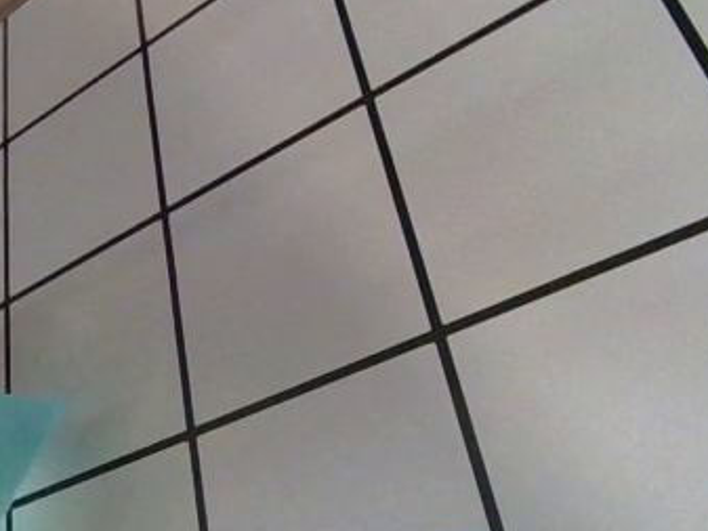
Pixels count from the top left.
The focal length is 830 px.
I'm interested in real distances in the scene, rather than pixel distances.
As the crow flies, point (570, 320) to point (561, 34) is 9.9 cm.
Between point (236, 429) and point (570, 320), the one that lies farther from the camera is point (236, 429).
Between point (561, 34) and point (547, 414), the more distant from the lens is point (561, 34).
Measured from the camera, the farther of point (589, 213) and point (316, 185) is point (316, 185).
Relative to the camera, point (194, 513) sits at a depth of 28.5 cm.
